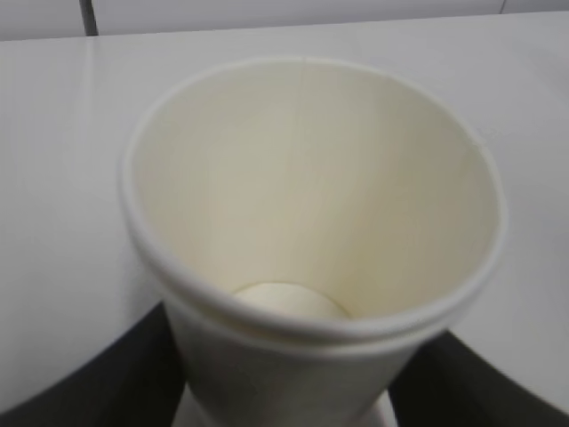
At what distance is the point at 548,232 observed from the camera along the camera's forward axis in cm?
18.8

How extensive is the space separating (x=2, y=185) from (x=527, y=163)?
0.818 ft

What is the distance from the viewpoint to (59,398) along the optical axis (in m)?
0.067

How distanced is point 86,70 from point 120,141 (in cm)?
8.6

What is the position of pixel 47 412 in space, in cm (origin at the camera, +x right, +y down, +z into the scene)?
(-3.4, 3.1, 6.3)

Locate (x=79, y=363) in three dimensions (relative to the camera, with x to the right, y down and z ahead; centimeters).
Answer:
(-5.9, 4.7, 12.7)

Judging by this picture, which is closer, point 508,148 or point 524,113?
point 508,148

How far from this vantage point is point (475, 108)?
0.900 ft

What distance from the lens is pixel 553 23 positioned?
16.78 inches

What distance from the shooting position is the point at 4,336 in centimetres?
13.2

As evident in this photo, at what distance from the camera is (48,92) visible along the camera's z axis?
0.814 ft

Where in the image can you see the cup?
(311, 205)

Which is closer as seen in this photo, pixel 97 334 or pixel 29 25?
pixel 97 334

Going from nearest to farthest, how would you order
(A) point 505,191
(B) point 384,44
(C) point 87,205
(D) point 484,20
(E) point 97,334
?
(E) point 97,334
(C) point 87,205
(A) point 505,191
(B) point 384,44
(D) point 484,20

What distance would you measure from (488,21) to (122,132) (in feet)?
1.174

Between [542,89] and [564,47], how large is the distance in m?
0.106

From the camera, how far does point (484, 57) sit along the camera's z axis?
0.343m

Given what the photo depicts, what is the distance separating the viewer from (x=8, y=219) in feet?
0.556
